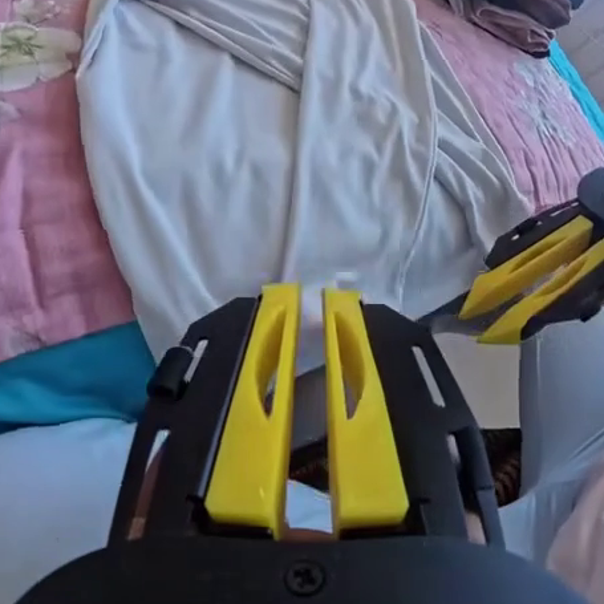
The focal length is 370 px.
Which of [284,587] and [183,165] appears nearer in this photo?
[284,587]

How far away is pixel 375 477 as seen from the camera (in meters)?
0.067

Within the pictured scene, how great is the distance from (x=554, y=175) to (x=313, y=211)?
52.8 cm

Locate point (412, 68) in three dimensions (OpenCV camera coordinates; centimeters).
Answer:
(14.3, -30.7, 42.1)

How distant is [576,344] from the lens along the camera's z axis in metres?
0.402

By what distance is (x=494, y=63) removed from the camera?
574mm

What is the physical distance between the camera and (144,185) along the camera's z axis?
0.230 meters

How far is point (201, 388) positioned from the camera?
3.32 inches

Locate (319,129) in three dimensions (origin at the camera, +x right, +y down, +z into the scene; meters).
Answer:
(0.014, -0.154, 0.313)

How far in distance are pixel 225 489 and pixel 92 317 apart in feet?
0.675

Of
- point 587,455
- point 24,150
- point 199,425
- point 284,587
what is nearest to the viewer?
point 284,587

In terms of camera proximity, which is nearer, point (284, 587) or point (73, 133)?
point (284, 587)

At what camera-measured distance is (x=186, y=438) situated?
0.242 feet

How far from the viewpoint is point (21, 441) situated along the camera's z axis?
0.209 m

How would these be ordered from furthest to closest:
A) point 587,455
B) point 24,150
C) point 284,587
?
point 587,455 → point 24,150 → point 284,587

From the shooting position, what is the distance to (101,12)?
0.791 ft

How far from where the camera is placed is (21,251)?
20.6 cm

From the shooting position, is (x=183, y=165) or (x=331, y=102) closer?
(x=183, y=165)

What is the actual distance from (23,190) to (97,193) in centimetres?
5.6

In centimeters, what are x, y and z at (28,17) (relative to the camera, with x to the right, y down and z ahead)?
(-25.3, -25.2, 22.4)

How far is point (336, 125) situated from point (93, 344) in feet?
0.903

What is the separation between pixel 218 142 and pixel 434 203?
0.764 ft

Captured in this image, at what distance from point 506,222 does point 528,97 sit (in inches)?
15.72
